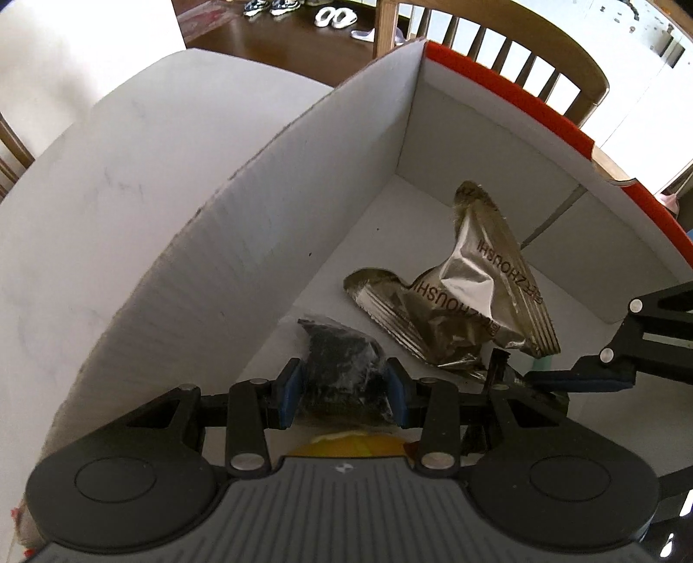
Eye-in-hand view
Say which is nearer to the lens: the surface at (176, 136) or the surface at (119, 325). surface at (119, 325)
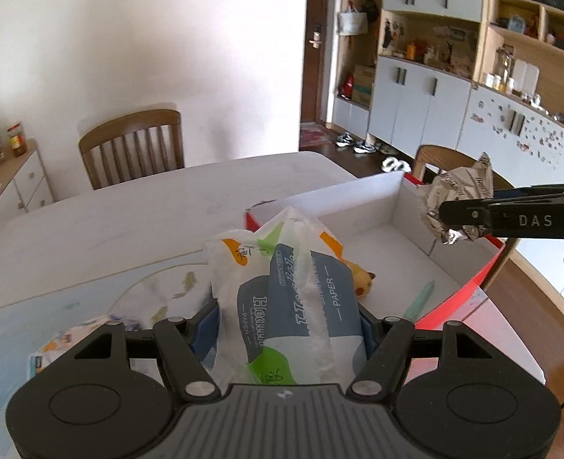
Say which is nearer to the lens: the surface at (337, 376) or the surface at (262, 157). surface at (337, 376)
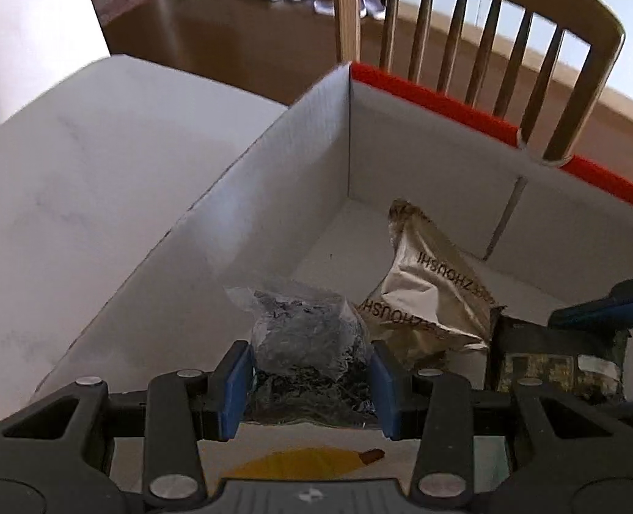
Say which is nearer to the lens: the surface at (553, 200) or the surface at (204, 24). surface at (553, 200)
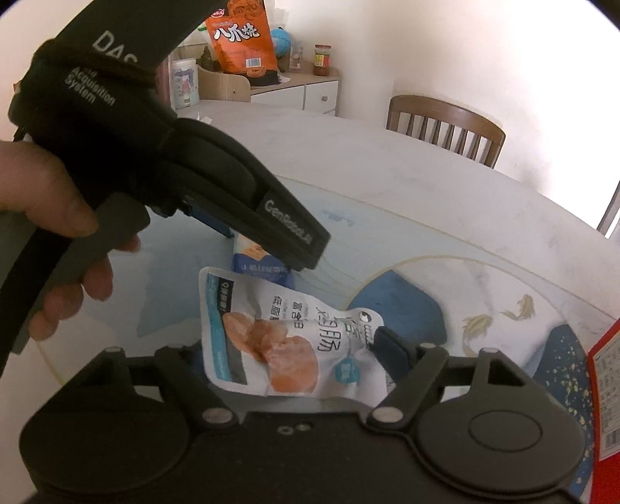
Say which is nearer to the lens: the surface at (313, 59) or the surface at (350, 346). surface at (350, 346)
